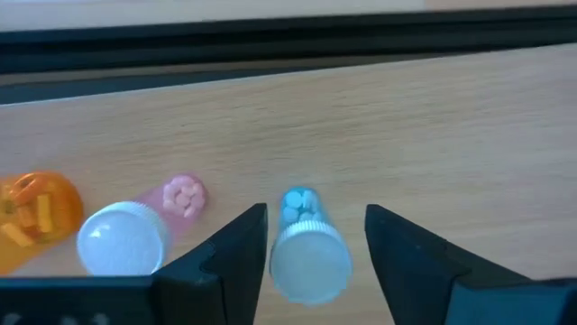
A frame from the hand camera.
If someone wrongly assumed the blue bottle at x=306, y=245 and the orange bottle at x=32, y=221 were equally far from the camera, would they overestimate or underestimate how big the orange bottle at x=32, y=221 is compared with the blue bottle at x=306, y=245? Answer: underestimate
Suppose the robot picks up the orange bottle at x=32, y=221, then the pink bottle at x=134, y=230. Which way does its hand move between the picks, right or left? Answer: right
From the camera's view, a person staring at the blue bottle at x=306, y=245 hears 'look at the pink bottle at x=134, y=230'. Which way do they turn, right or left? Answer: left
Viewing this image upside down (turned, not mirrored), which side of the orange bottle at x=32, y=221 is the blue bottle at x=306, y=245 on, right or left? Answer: left
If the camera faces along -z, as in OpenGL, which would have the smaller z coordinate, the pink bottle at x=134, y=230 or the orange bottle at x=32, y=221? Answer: the orange bottle
